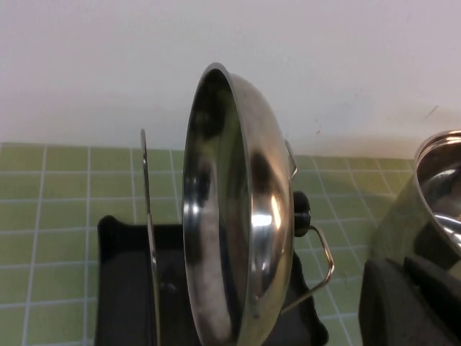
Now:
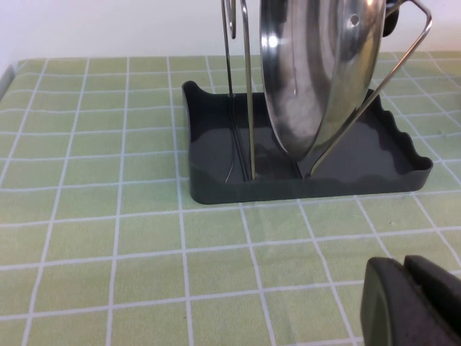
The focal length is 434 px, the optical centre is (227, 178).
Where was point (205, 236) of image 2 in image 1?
out of view
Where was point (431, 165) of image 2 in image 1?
[327, 338]
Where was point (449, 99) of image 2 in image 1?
[357, 227]
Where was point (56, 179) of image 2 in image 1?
out of view
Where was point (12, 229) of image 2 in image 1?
out of view
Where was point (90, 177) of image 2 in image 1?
out of view
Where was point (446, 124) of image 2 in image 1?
[350, 263]
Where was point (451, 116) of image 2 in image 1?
[355, 252]
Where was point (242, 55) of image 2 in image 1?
[169, 150]
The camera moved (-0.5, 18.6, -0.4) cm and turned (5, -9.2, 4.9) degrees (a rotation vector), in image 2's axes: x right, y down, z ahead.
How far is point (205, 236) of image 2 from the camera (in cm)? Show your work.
In image 1: out of view, so can't triangulate
Depth by eye ~ 33.8 cm
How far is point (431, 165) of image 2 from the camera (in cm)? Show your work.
In image 1: (327, 338)
Lens distortion: small
Corrected for the turn = (327, 338) rotated by (-5, 9.2, -4.9) degrees = (426, 380)
Parallax in y = 380 - 165 = 215 px
Pixels from centre = 380 - 178 = 202 px
Depth = (focal length * move down - pixels from centre * move ahead) / parallax = (434 * 18.6 - 202 * (-0.4)) / 215 = (8072.4 - (-80.8)) / 215 = 8153.2 / 215 = 37.9 cm
